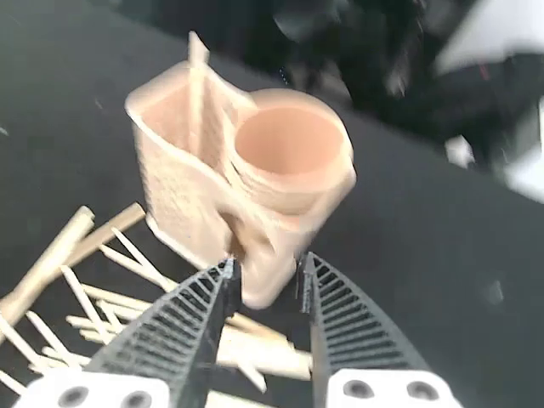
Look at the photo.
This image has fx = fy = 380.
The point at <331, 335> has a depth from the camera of nine centimetres.
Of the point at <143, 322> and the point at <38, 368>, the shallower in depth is the point at <143, 322>.
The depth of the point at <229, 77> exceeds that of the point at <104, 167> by thirteen centimetres.
